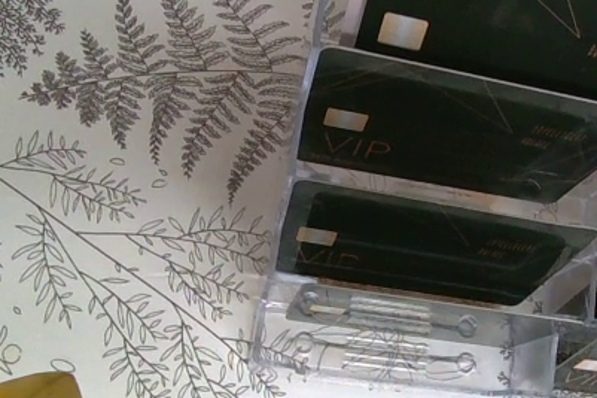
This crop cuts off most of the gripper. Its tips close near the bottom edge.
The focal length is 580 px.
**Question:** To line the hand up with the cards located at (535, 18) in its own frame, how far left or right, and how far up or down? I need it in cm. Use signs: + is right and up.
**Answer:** (4.0, 4.7)

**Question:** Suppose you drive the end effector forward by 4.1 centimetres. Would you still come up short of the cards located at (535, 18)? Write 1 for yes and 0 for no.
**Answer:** 1

